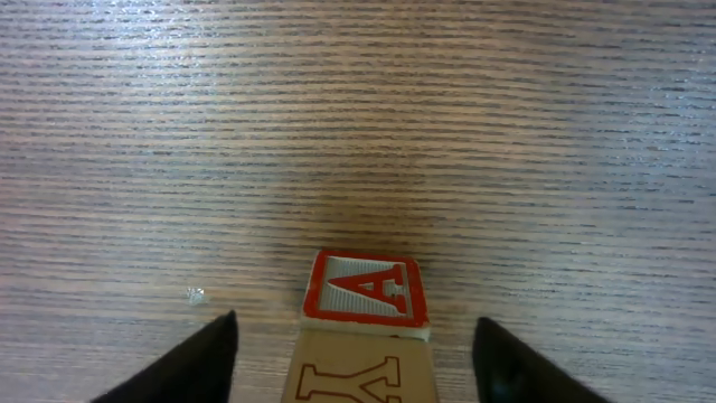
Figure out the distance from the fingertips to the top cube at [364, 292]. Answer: about 1.2 cm
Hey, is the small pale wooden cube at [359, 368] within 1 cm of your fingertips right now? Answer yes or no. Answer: no
